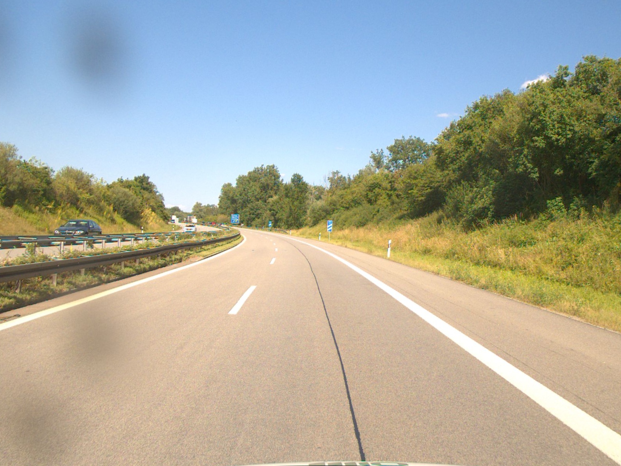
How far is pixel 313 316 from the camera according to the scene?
11.4 m

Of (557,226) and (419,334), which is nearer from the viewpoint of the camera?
(419,334)

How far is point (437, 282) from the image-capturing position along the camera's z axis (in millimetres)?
18830

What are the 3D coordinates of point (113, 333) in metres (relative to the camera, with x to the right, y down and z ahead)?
(-3.00, 1.46, 9.63)

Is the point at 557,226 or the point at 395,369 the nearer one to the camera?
the point at 395,369

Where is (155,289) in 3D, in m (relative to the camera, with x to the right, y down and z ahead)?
(-4.08, 1.42, 16.59)

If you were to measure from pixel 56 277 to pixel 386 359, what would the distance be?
10.8 metres

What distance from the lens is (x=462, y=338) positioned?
9065 millimetres

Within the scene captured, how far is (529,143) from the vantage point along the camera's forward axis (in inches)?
1208

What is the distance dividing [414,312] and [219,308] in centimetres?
384

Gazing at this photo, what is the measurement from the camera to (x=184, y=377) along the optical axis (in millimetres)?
6698

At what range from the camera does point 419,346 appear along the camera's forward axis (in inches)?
328

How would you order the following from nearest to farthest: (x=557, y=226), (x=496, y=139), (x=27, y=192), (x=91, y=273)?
(x=91, y=273)
(x=557, y=226)
(x=496, y=139)
(x=27, y=192)

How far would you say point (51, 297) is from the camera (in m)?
14.4

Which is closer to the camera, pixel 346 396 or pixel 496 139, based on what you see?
pixel 346 396

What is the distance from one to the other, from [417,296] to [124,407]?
10101mm

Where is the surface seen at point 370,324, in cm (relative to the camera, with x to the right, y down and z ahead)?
(101, 145, 1040)

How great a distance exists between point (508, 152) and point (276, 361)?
33.3 metres

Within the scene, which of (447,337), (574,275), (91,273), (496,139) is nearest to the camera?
(447,337)

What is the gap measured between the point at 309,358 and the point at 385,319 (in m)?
3.43

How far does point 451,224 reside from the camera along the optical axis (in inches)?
1656

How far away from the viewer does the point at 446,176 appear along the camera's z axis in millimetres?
58301

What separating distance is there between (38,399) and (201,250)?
1285 inches
